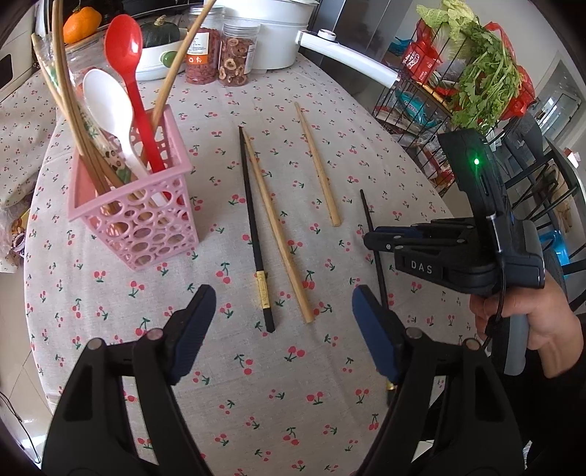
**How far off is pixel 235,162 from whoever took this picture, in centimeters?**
approx. 24.4 cm

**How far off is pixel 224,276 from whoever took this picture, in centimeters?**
approx. 18.1 cm

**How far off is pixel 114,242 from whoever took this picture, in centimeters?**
approx. 11.6 cm

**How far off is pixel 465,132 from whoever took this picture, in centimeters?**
approx. 9.1 cm

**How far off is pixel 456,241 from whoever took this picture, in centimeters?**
approx. 13.3 cm

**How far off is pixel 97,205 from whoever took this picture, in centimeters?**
approx. 8.3 cm

